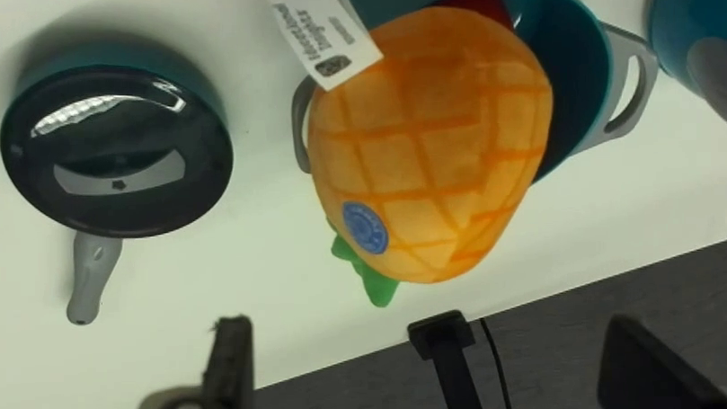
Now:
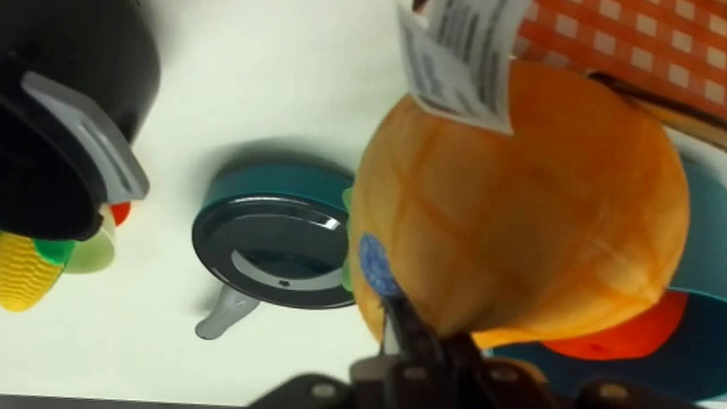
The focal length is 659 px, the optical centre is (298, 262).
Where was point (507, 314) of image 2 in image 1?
moved
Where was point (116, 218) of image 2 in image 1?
out of view
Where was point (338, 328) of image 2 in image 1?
[221, 269]
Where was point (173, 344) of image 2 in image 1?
[59, 357]
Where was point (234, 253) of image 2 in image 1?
[56, 168]
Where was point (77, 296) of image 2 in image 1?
out of view
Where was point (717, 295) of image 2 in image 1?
out of view
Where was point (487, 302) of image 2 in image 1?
moved
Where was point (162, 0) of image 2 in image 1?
out of view
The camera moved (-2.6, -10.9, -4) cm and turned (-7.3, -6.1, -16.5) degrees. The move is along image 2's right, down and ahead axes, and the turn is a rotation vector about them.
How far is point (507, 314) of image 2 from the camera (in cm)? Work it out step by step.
Same point in image 1: it moved, so can't triangulate
Depth ≈ 14.3 cm
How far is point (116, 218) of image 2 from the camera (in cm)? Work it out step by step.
Same point in image 1: out of view, so can't triangulate
Depth ≈ 39.3 cm
